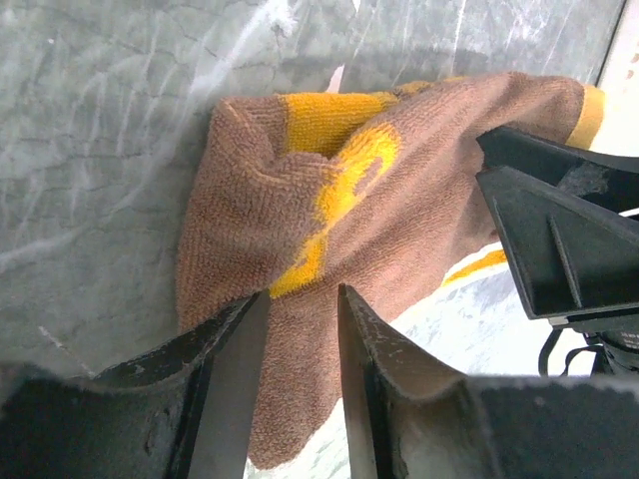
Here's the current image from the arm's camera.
depth check: the surface at (622, 174) vs the surface at (314, 206), which is farther
Answer in a sentence.
Between the surface at (622, 174) and the surface at (314, 206), the greater distance from the camera belongs to the surface at (622, 174).
Give me the range from the camera to the surface at (205, 340). In meters, please. Roughly is fine. Answer in a sentence.
Measured from the camera, the surface at (205, 340) is 0.10 m away.
Looking at this photo, is the surface at (341, 110) or the surface at (389, 182) farther from where the picture was taken? Answer in a sentence.
Of the surface at (341, 110) and the surface at (389, 182), the one sitting further away is the surface at (389, 182).
What's the range from the camera to the surface at (605, 258)? In meters, please. Roughly is fine. Answer in a sentence.
The range from the camera to the surface at (605, 258) is 0.20 m.
